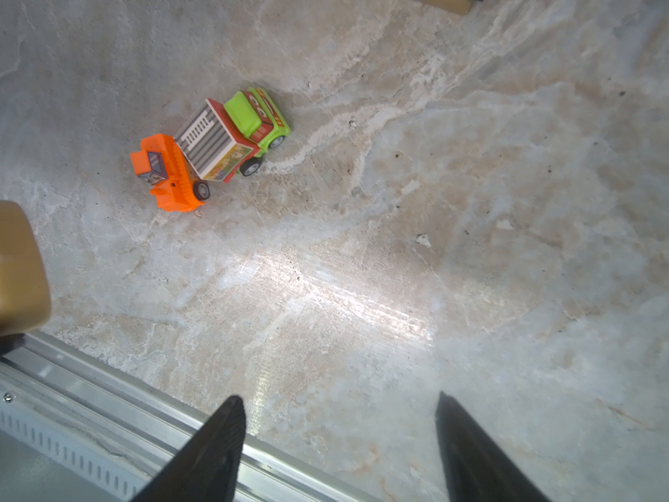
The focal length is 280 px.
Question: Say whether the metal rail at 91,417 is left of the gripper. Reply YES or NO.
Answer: YES

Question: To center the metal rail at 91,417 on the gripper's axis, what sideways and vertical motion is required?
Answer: 0.237 m left; 0.168 m down

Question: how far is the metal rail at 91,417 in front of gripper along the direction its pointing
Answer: 0.115 m

